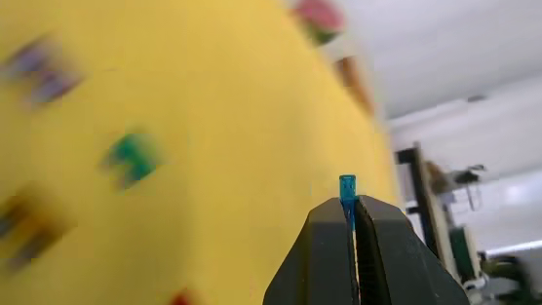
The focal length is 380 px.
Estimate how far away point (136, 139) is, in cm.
15.7
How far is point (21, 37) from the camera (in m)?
0.122
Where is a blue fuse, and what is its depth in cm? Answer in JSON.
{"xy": [347, 180], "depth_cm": 9.9}
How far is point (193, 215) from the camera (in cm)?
17.8
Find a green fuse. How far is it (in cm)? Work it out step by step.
Position in the image: (131, 153)
Opposite edges: (119, 140), (145, 176)
Size in the image = √((145 - 119)² + (176 - 140)²) = 44 px
True size ≈ 1.7 cm
Depth = focal length × true size / size in the image = 380 × 1.7 / 44 = 14.7 cm
